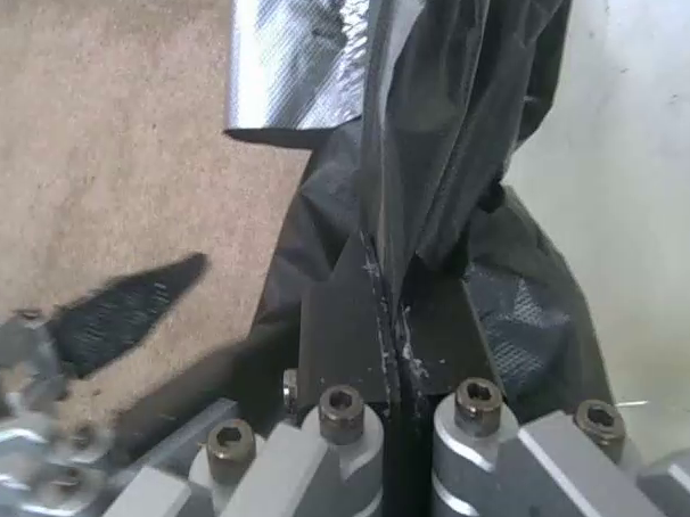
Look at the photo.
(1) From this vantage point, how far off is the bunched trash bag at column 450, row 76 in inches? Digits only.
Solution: 4.7
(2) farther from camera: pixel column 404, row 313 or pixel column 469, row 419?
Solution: pixel column 404, row 313
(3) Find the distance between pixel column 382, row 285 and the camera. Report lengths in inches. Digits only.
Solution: 5.0
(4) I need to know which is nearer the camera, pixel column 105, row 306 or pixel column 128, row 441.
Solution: pixel column 128, row 441
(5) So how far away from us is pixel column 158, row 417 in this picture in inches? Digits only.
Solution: 5.7
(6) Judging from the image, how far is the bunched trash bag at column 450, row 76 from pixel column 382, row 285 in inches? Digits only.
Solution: 1.5
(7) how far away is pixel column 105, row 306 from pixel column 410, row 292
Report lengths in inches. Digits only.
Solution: 5.6
